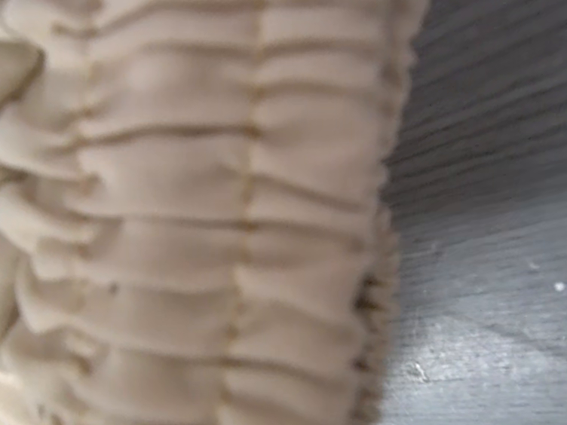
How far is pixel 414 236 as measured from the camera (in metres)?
0.14

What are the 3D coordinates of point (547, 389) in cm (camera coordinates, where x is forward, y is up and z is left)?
(13.5, -4.3, -6.6)

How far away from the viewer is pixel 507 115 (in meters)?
0.12

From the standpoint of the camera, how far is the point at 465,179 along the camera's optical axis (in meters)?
0.13

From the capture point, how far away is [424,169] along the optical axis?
0.436ft

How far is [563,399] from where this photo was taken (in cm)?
13.5

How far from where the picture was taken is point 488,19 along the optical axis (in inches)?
4.66

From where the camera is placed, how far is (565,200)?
12.2cm

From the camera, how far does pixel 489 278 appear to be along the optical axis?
0.13 meters

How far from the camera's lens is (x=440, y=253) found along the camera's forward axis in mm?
137
